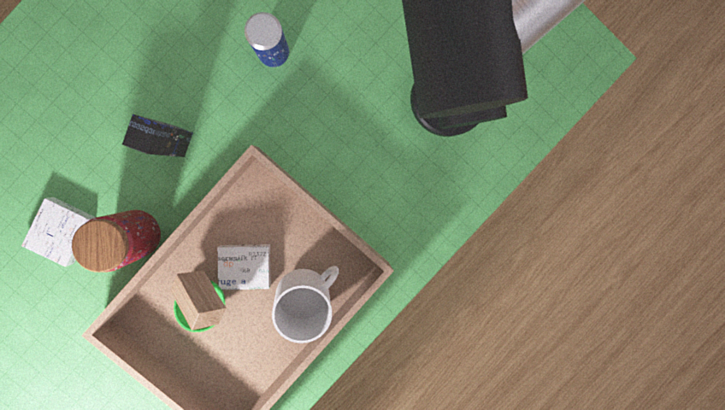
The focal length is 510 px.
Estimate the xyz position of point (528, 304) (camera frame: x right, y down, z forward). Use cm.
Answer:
(51.5, 30.9, 158.2)

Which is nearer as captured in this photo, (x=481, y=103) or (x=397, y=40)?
(x=481, y=103)

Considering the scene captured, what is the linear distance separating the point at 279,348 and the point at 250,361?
0.056m

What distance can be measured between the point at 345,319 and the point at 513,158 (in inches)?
15.77

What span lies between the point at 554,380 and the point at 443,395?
355mm

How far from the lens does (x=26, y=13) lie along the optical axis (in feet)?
2.725

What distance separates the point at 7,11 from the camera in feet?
4.705

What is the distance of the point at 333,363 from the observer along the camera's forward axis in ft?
2.956

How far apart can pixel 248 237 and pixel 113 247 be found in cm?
21.9

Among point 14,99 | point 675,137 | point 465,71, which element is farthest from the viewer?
point 675,137

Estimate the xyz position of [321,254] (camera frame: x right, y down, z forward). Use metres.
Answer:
(-0.070, 0.087, 0.883)

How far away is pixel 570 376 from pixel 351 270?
42.24 inches

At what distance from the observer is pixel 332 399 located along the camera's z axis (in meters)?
1.567

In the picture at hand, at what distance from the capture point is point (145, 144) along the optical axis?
0.686 meters

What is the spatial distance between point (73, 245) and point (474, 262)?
1134mm

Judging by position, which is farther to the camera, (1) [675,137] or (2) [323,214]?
(1) [675,137]

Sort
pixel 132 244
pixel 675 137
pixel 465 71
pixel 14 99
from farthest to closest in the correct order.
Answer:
pixel 675 137 > pixel 14 99 > pixel 132 244 > pixel 465 71

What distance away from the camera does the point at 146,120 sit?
684 millimetres

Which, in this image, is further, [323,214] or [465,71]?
[323,214]

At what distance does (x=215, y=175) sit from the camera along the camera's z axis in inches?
34.11

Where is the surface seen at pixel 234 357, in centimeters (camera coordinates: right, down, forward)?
(-22.2, 26.5, 88.7)

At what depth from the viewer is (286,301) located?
2.814ft

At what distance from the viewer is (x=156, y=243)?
84.7cm
